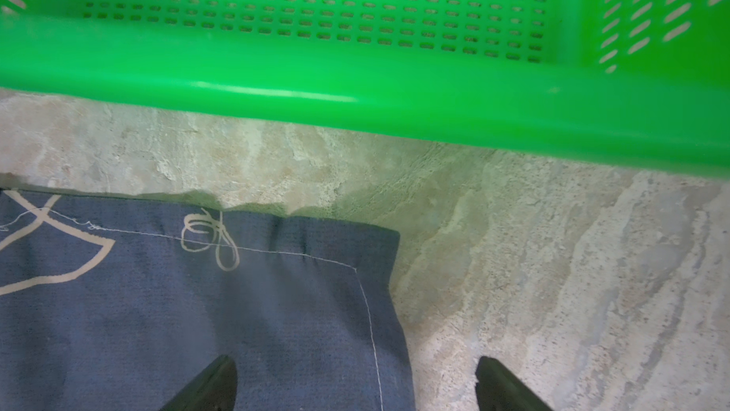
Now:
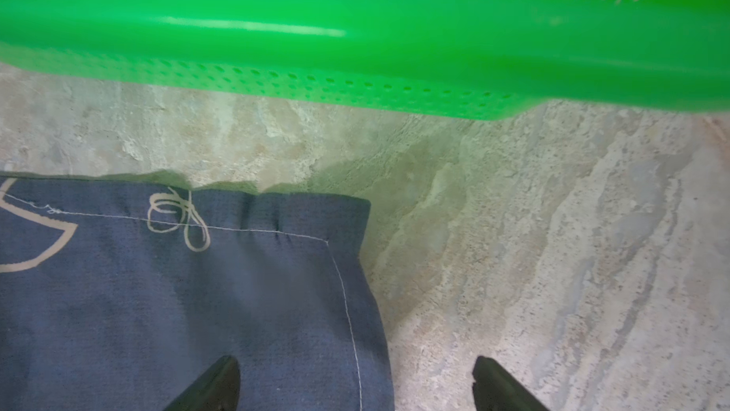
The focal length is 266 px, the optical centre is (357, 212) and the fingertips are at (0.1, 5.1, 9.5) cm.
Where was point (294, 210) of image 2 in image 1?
[322, 236]
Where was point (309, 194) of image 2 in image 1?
[338, 221]
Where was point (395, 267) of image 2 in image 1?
[416, 291]
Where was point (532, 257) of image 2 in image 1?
[554, 286]
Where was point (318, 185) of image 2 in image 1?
[342, 208]
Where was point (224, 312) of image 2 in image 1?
[252, 331]
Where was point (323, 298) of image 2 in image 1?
[347, 321]
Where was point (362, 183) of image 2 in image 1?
[385, 207]
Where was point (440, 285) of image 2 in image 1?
[461, 310]
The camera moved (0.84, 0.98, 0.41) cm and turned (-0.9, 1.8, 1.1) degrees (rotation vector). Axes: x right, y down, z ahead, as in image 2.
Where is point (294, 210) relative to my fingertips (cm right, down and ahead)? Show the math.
Match in image 1: (322, 236)
Lens distortion: small, but non-square pixels can throw off triangulation
Depth ≈ 14.2 cm
Right of the camera = (x − centre x) × depth ÷ focal length = (294 − 357) × 14.2 ÷ 266 = -3.4 cm
Down from the camera = (y − centre y) × depth ÷ focal length = (210 − 212) × 14.2 ÷ 266 = -0.1 cm
From the fingertips = (right, down, depth) − fingertips = (-3.4, -0.1, 14.2) − (0.1, 5.1, 9.5) = (-3.5, -5.2, 4.7) cm
If I closed now, would that point be between the fingertips? no
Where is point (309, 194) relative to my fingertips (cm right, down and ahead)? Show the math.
Match in image 1: (338, 221)
Lens distortion: small, but non-square pixels can throw off triangulation
Depth ≈ 14.2 cm
Right of the camera = (x − centre x) × depth ÷ focal length = (309 − 357) × 14.2 ÷ 266 = -2.6 cm
Down from the camera = (y − centre y) × depth ÷ focal length = (194 − 212) × 14.2 ÷ 266 = -1.0 cm
From the fingertips = (right, down, depth) − fingertips = (-2.6, -1.0, 14.2) − (0.1, 5.1, 9.5) = (-2.7, -6.1, 4.7) cm
If I closed now, would that point be between the fingertips? no
